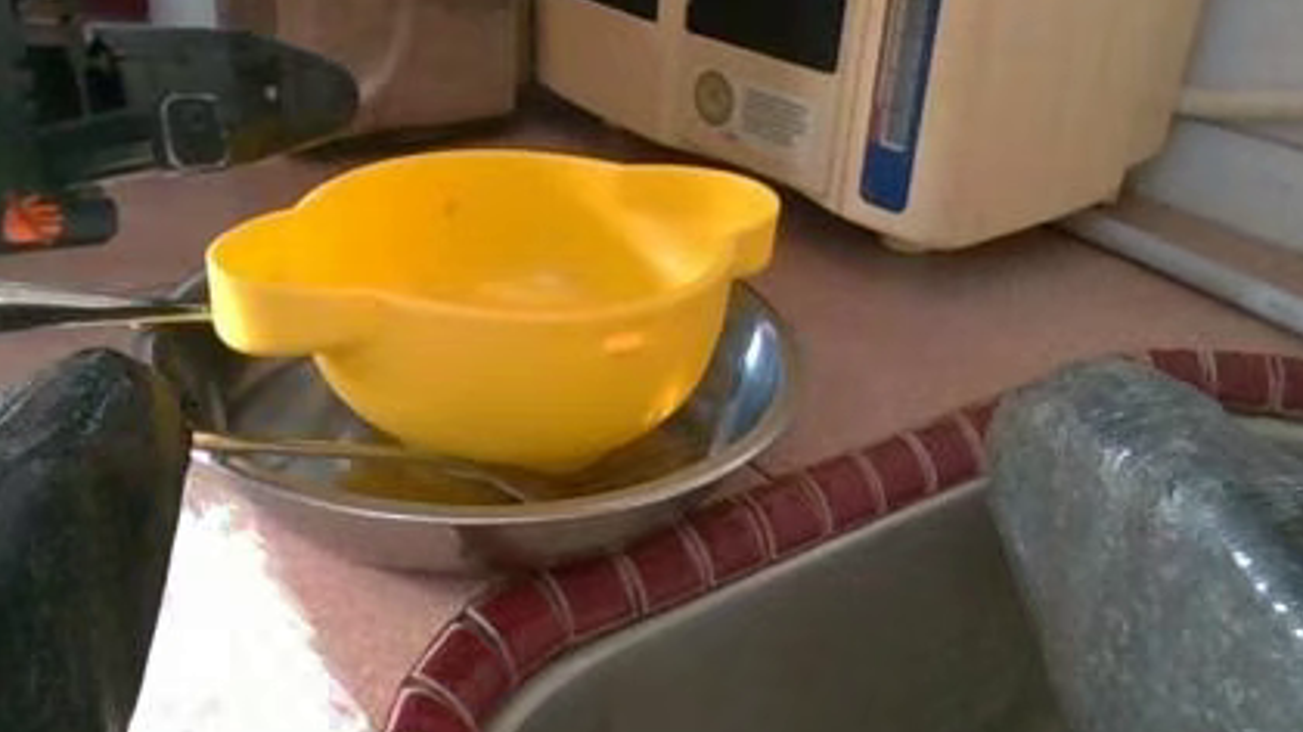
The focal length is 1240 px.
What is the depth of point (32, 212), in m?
0.237
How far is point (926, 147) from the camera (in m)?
0.381
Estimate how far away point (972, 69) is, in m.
0.367
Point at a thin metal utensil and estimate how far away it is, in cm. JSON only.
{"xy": [488, 476], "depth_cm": 29.4}
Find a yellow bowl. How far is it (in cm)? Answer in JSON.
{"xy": [572, 258], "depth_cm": 36.0}
